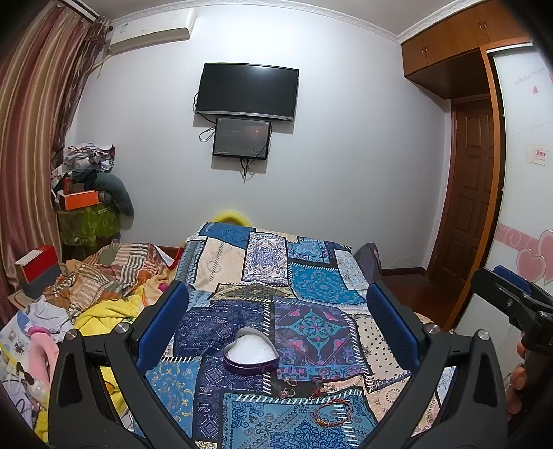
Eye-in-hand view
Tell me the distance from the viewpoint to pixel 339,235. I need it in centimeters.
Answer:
177 cm
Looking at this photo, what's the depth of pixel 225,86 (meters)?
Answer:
1.28 m
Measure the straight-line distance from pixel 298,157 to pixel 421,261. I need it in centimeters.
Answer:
183 cm
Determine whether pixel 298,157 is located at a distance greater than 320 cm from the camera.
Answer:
no
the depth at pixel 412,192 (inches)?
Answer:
69 in
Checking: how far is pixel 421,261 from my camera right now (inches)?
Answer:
79 in
